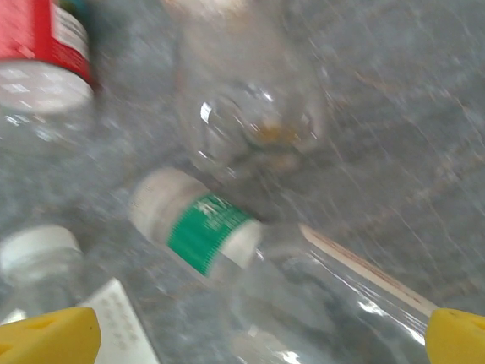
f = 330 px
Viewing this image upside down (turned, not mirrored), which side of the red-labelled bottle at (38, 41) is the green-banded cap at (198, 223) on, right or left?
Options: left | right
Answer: left
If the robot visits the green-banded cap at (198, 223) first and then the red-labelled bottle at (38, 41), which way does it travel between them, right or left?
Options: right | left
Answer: left
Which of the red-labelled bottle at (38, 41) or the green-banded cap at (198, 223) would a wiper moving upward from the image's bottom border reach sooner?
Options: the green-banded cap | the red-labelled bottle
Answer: the green-banded cap
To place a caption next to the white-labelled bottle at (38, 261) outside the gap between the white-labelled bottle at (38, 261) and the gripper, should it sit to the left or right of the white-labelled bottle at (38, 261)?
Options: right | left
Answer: left
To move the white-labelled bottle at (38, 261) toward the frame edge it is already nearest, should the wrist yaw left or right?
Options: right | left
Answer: right
